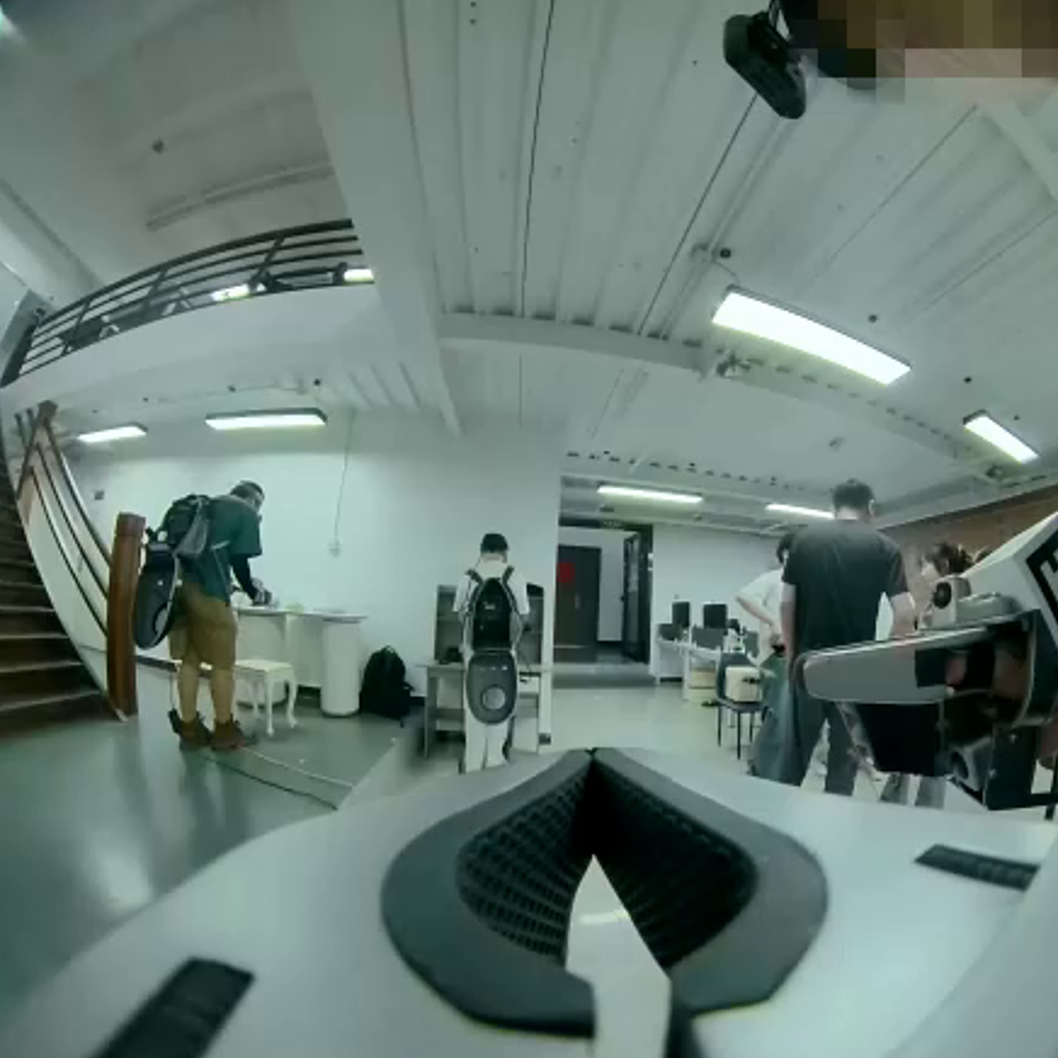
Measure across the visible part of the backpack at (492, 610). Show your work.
True size ≈ 41.6 cm
Edges: (492, 578), (492, 649)
Apparent size = 649 - 578 = 71 px
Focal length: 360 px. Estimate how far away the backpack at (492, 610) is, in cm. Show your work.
Depth = focal length × true size / apparent size = 360 × 41.6 / 71 = 210.9 cm
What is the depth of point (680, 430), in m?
3.161
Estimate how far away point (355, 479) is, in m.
2.821
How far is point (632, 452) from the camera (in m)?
3.683
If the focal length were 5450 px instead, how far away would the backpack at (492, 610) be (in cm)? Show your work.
Depth = focal length × true size / apparent size = 5450 × 41.6 / 71 = 3193.2 cm
